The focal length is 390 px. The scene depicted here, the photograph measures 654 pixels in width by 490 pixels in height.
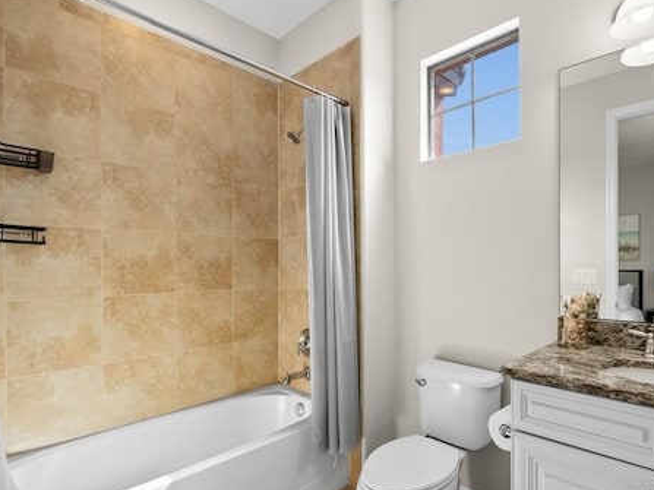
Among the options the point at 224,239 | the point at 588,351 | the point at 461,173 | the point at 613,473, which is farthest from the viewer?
the point at 224,239

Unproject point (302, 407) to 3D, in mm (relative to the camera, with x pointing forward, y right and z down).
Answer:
(2276, -132, 961)

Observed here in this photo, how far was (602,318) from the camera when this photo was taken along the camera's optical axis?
134 cm

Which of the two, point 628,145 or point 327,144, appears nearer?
point 628,145

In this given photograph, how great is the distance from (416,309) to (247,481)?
45.4 inches

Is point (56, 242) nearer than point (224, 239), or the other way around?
point (56, 242)

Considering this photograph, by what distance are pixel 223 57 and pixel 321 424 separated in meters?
2.21

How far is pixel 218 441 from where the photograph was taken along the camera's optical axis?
2.31 metres

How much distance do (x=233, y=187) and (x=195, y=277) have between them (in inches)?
23.4

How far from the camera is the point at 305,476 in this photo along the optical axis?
193 centimetres

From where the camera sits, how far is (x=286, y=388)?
2505mm

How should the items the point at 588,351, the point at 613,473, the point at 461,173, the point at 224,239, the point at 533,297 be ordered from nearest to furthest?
the point at 613,473, the point at 588,351, the point at 533,297, the point at 461,173, the point at 224,239

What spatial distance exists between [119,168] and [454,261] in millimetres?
1764

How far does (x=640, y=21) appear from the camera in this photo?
1.27 metres

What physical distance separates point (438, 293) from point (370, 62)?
130 centimetres

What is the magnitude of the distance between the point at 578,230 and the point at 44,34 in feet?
8.16

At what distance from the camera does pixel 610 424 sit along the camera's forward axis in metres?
0.89

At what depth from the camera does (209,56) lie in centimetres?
250

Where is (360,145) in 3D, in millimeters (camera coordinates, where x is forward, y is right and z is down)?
(2133, 199, -535)

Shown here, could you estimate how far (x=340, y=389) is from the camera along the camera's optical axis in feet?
6.46

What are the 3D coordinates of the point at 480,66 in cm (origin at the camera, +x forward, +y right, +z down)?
(197, 81, -92)

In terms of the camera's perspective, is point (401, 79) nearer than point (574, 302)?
No

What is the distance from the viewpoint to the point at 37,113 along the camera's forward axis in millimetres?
1962
